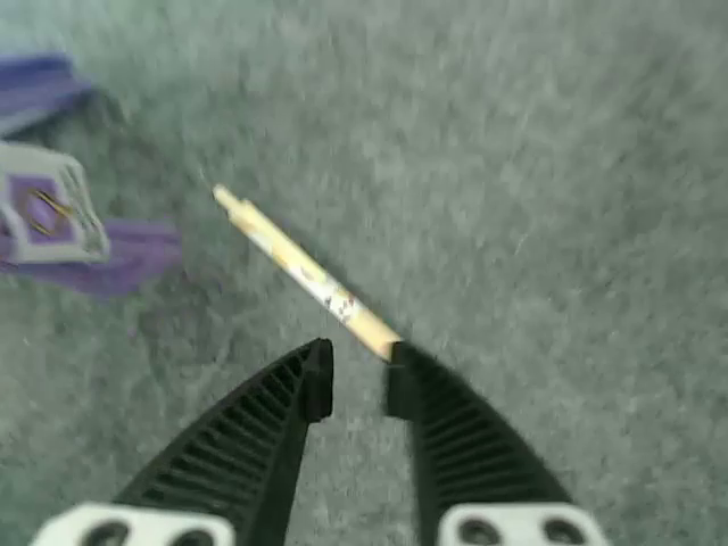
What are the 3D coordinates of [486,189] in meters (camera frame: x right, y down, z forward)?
(0.047, -0.036, 0.218)

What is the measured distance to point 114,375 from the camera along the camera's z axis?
0.718 feet

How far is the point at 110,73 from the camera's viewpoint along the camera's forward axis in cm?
22.2

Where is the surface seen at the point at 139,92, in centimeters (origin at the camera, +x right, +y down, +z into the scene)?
(-10.2, -7.8, 22.2)

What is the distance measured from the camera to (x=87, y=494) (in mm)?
219

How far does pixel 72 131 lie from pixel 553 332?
0.732 ft

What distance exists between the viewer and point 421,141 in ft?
0.72

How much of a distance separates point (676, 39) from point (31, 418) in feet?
1.05

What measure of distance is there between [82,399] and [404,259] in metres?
0.15

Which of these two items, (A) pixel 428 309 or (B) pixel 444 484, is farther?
(A) pixel 428 309

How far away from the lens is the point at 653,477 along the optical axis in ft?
0.71

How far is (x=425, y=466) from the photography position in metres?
0.09

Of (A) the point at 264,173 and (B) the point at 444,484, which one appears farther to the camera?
(A) the point at 264,173

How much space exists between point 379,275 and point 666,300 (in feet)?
0.40

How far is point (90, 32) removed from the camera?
22.3 centimetres

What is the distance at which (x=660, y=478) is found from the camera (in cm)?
21.6

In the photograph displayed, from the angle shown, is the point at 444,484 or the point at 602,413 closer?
the point at 444,484

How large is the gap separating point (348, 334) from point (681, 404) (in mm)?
143

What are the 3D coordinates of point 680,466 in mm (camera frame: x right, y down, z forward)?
(128, 81, 216)

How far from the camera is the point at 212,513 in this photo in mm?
77

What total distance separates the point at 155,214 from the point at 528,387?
0.573ft
